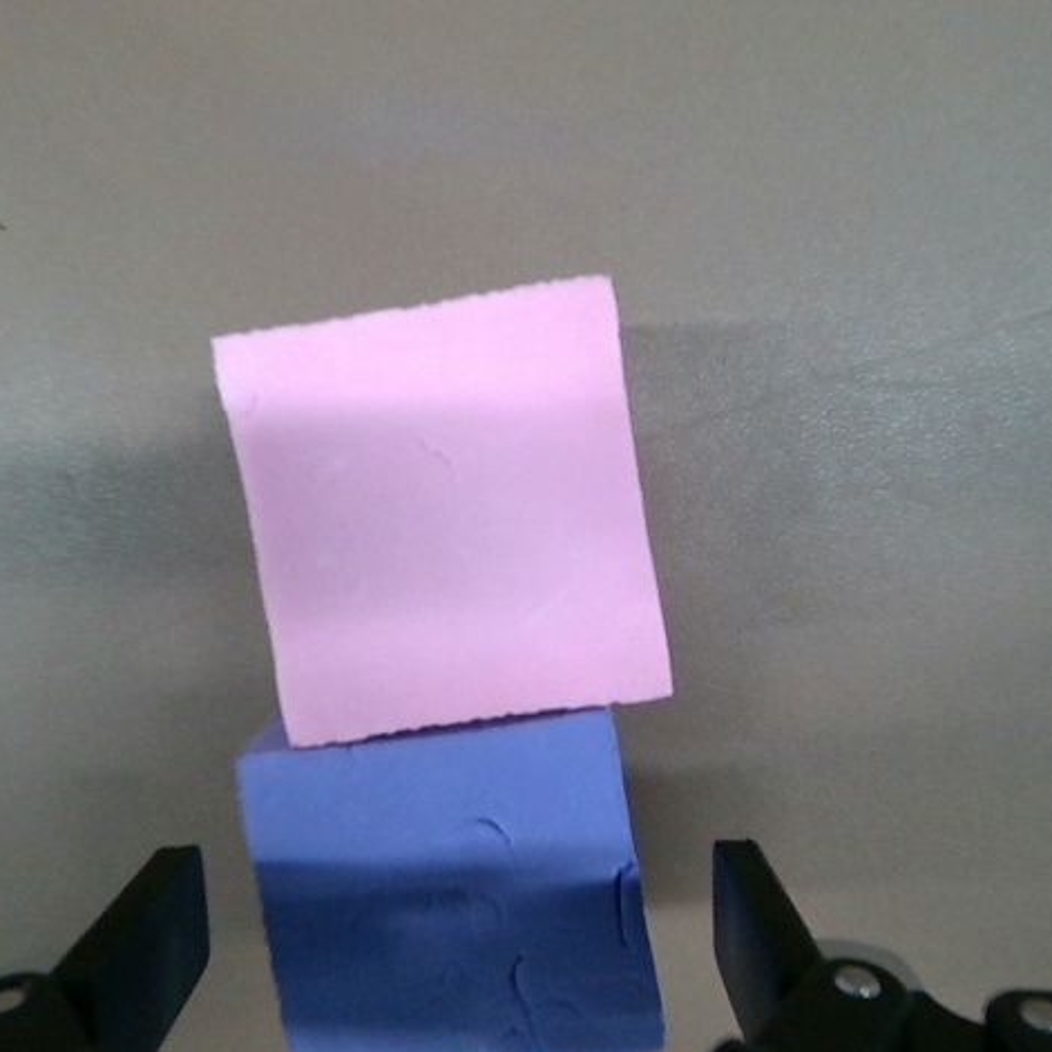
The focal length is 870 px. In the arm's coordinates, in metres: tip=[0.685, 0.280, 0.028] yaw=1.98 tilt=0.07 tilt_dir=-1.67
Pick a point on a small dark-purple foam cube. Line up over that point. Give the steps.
Small dark-purple foam cube: pixel (447, 907)
Spot straight below the gripper: (462, 854)
Error right in the image: about 0.002 m
Error up in the image: about 0.007 m (measured parallel to the ground, though from here the point appears below the landing spot)
Image right, in the arm's axes = (cos(yaw), sin(yaw)) = (cos(1.98), sin(1.98)) = (-0.398, 0.917)
Image up, in the arm's axes = (-sin(yaw), cos(yaw)) = (-0.917, -0.398)
Move = error right * image right + error up * image up = 0.002 * (-0.398, 0.917) + 0.007 * (-0.917, -0.398) = (-0.007, -0.001) m
Target = tip + move = (0.685, 0.280) + (-0.007, -0.001) = (0.678, 0.279) m
Length of the move = sqrt((-0.007)^2 + (-0.001)^2) = 0.007 m
Lined up before the move (within 0.02 m)? 0.007 < 0.02, so yes
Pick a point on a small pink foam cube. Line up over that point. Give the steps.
Small pink foam cube: pixel (438, 510)
Spot straight below the gripper: (462, 854)
Error right in the image: about 0.003 m
Error up in the image: about 0.066 m
Image right, in the arm's axes = (cos(yaw), sin(yaw)) = (cos(1.98), sin(1.98)) = (-0.398, 0.917)
Image up, in the arm's axes = (-sin(yaw), cos(yaw)) = (-0.917, -0.398)
Move = error right * image right + error up * image up = 0.003 * (-0.398, 0.917) + 0.066 * (-0.917, -0.398) = (-0.062, -0.024) m
Target = tip + move = (0.685, 0.280) + (-0.062, -0.024) = (0.623, 0.256) m
Length of the move = sqrt((-0.062)^2 + (-0.024)^2) = 0.066 m
Lined up before the move (within 0.02 m)? 0.066 >= 0.02, so no
